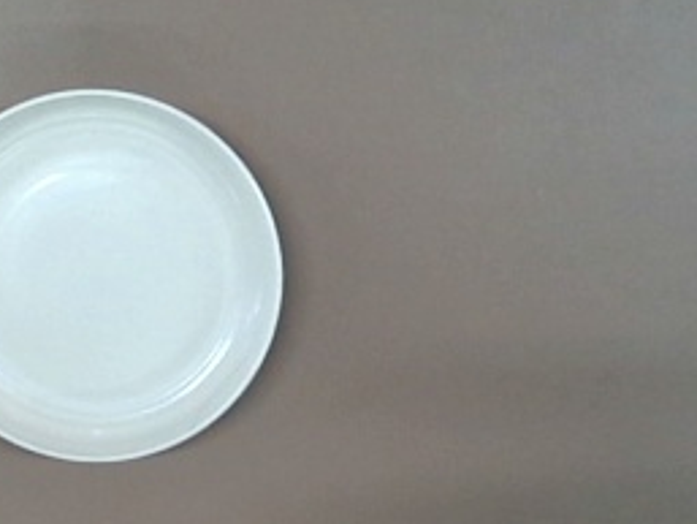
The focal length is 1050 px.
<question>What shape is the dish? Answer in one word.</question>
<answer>Round</answer>
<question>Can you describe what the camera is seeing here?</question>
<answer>A pale, empty plate with a raised rim sits on a plain grayish-brown surface, partly cut off by the left edge of the view. The rest of the surface is bare.</answer>
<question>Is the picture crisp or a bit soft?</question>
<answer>A bit soft and grainy</answer>
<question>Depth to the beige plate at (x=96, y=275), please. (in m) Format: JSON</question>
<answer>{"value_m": 0.564}</answer>
